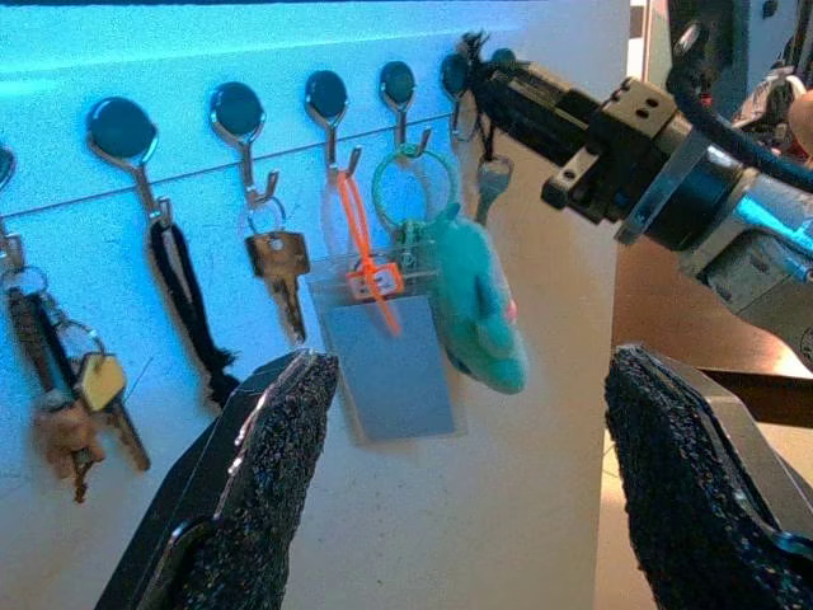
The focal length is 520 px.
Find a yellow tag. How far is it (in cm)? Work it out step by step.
Pixel: (103, 380)
Edges: (83, 364), (116, 397)
Size in the image = √((116 − 83)² + (397 − 364)²) = 47 px
Actual size ≈ 1.6 cm
Depth = focal length × actual size ÷ size in the image = 520 × 1.6 ÷ 47 = 17.7 cm
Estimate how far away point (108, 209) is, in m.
0.166
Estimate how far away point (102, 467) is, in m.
0.176
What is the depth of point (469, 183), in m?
0.309
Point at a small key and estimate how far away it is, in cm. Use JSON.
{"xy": [277, 253], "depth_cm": 21.2}
